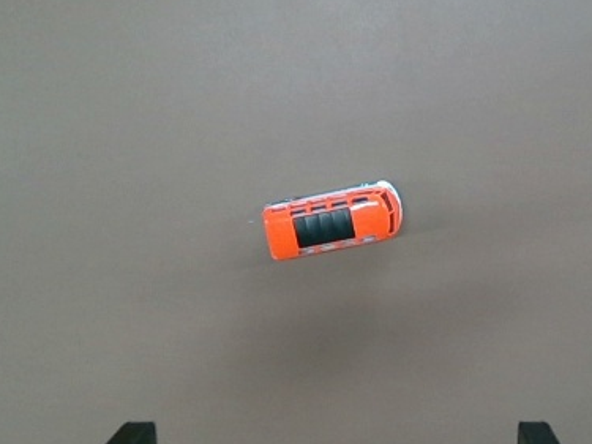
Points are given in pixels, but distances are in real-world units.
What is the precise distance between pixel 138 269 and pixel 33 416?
19.1 cm

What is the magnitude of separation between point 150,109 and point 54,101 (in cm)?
8.8

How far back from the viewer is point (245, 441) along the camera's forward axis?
63.6 cm

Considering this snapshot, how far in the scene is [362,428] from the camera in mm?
619

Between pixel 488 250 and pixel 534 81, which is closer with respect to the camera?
pixel 534 81

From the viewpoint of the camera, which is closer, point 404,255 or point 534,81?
point 534,81

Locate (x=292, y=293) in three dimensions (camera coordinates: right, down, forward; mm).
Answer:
(-2, 68, 599)

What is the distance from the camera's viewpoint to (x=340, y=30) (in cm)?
54.3

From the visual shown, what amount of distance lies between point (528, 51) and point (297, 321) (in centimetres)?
33.4

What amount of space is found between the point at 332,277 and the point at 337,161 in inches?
4.38

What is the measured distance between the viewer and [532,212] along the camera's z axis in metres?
0.555

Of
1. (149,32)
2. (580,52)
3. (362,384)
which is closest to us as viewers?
(580,52)

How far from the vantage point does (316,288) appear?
0.595 metres

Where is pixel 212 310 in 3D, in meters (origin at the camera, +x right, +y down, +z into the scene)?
(-0.079, 0.085, 0.612)

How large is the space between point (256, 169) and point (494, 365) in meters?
0.301

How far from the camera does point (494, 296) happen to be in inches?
22.66

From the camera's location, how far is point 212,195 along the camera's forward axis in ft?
1.930

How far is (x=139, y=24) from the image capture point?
0.564 metres

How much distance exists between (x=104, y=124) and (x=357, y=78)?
0.236 m

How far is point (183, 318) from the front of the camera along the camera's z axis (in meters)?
0.616

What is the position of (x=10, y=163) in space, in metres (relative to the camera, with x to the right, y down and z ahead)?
(-0.263, -0.055, 0.605)

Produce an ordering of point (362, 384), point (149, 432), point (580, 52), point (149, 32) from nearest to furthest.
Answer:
point (149, 432) < point (580, 52) < point (149, 32) < point (362, 384)

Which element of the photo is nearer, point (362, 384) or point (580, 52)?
point (580, 52)
